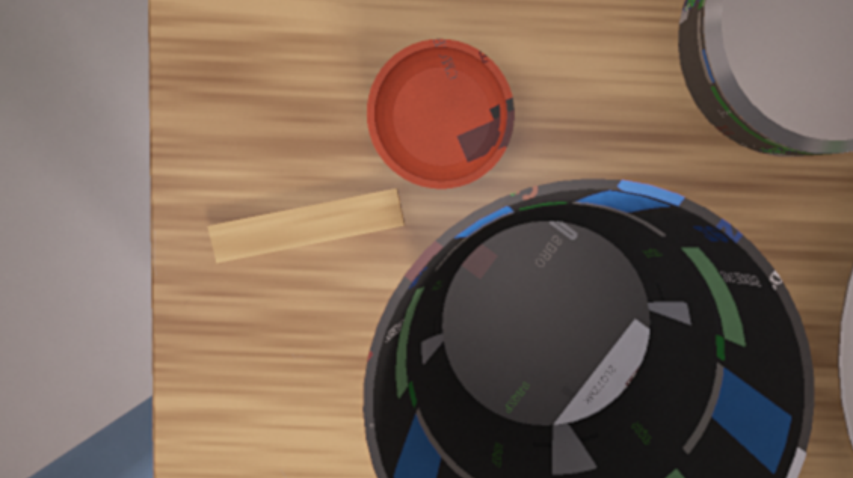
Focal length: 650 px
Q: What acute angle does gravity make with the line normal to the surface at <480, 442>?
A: around 80 deg
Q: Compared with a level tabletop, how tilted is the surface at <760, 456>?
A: around 85 deg
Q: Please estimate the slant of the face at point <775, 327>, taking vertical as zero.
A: around 4 deg
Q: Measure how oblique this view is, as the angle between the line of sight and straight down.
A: around 6 deg
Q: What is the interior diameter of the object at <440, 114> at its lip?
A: around 5 cm
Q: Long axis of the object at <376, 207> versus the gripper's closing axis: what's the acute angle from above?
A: around 11 deg
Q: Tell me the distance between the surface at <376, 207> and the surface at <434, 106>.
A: around 4 cm
